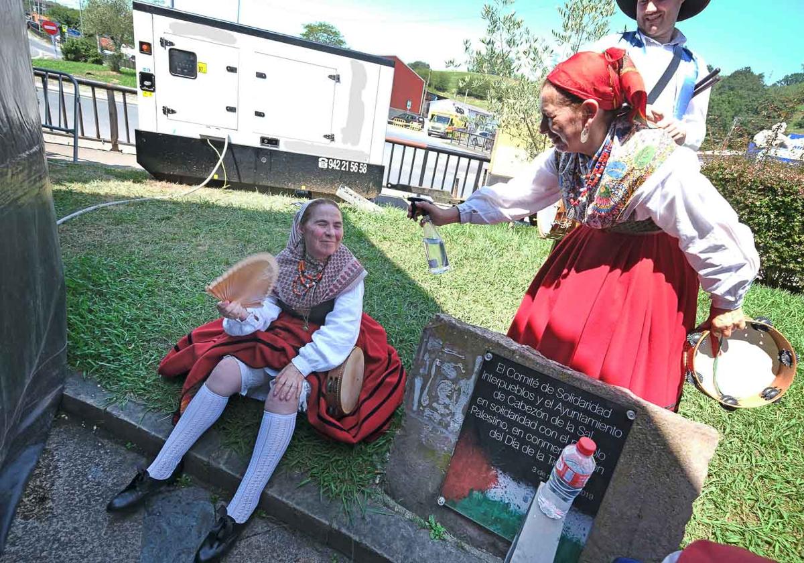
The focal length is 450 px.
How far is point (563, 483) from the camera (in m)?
1.65
